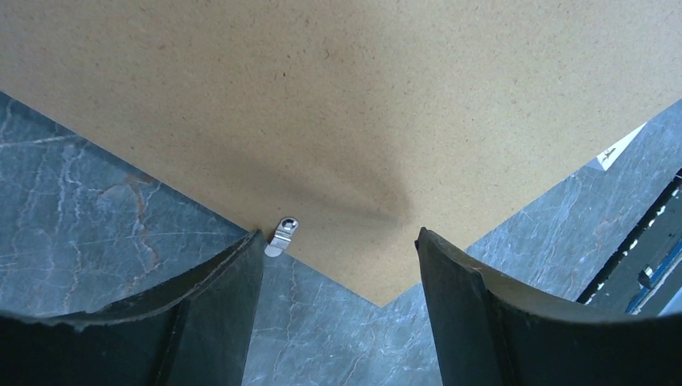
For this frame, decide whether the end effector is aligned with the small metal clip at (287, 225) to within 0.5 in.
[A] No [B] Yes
A
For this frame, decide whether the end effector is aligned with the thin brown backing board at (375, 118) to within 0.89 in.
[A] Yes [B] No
B
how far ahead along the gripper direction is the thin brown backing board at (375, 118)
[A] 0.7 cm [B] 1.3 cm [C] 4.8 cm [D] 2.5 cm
D
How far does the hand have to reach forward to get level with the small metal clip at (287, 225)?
0.5 cm
